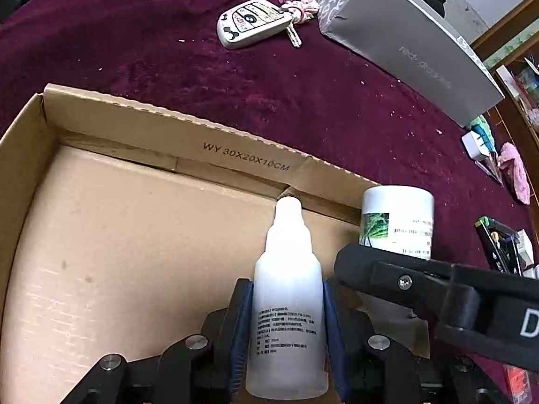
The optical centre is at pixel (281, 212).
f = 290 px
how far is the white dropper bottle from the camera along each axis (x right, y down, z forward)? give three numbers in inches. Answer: [0.0, 1.3, 3.9]
